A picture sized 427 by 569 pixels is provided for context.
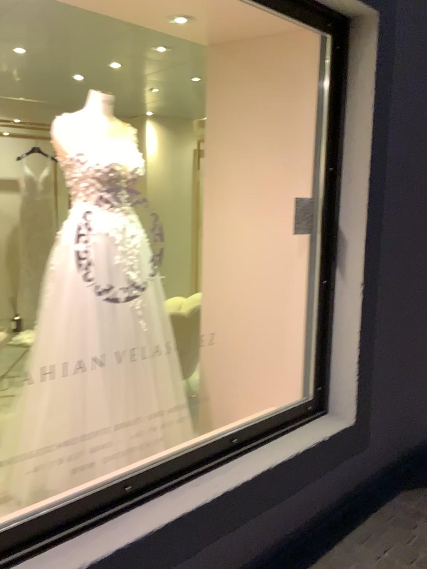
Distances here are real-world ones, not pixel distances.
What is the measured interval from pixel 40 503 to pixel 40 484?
97 centimetres

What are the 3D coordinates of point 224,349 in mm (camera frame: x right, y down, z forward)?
(55, 314, 3128)

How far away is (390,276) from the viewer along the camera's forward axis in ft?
9.69

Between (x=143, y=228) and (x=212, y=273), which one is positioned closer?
(x=143, y=228)

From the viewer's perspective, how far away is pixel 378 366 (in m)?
2.92

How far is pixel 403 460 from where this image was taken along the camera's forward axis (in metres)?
3.20

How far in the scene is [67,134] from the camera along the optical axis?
8.39 ft

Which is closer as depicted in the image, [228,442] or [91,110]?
[228,442]

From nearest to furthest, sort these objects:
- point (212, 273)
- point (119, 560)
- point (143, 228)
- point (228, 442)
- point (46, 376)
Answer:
point (119, 560)
point (143, 228)
point (228, 442)
point (46, 376)
point (212, 273)

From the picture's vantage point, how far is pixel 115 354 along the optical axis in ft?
8.54

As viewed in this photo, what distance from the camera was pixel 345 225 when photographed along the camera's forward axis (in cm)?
276

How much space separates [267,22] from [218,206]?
2.83 ft

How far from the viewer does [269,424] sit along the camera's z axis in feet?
8.47

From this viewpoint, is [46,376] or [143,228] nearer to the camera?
[143,228]

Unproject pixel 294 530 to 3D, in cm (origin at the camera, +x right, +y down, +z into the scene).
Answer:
(31, 95, 245)

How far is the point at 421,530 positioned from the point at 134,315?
1433mm

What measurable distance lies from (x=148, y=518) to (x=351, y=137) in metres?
1.72

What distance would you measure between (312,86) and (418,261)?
3.39ft

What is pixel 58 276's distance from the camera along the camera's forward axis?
8.59 ft

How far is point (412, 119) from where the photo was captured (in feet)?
9.77

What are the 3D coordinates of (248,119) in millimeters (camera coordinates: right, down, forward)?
(161, -748, 2939)

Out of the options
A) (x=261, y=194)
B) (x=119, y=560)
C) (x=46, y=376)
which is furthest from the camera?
(x=261, y=194)

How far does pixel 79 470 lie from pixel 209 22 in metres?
1.93
